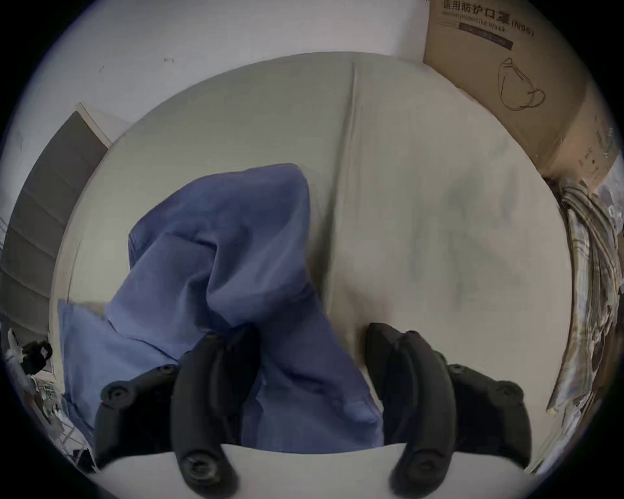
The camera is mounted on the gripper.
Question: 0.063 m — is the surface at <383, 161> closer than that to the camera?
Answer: Nope

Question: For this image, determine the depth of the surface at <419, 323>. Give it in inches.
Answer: The surface at <419, 323> is at a depth of 3.6 in.

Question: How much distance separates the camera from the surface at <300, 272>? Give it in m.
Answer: Along the camera's viewing axis, the surface at <300, 272> is 0.109 m out.

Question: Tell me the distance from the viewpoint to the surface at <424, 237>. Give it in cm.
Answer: Seen from the camera, the surface at <424, 237> lies at a depth of 10.9 cm.

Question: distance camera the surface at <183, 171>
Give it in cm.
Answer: The surface at <183, 171> appears at a camera distance of 16.5 cm.

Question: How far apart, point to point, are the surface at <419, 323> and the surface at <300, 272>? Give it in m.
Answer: distance from the surface at <419, 323> to the surface at <300, 272> is roughly 0.078 m

